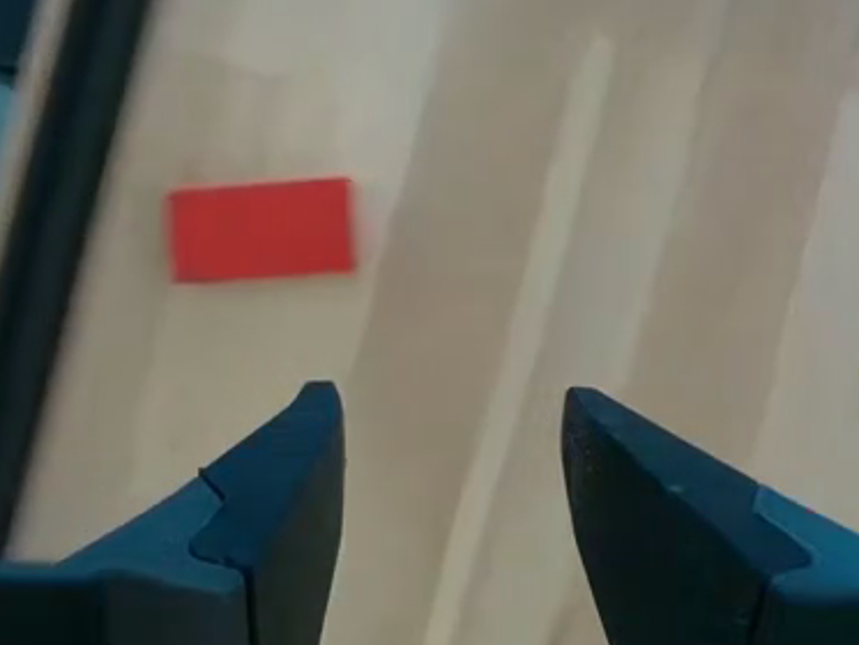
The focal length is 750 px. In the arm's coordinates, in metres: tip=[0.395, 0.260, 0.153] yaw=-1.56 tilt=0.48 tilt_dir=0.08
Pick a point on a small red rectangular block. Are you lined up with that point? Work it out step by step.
Small red rectangular block: at (268, 229)
Spot straight below the gripper: (437, 406)
Error right in the image ≈ -0.055 m
Error up in the image ≈ 0.059 m
Image right, in the arm's axes = (cos(yaw), sin(yaw)) = (cos(-1.56), sin(-1.56)) = (0.011, -1.000)
Image up, in the arm's axes = (-sin(yaw), cos(yaw)) = (1.000, 0.011)
Move = error right · image right + error up · image up = -0.055 · (0.011, -1.000) + 0.059 · (1.000, 0.011) = (0.058, 0.056) m
Target = tip + move = (0.395, 0.260) + (0.058, 0.056) = (0.453, 0.316) m
Length of the move = √(0.058² + 0.056²) = 0.081 m
Lined up (within 0.02 m)? 0.081 ≥ 0.02, so no
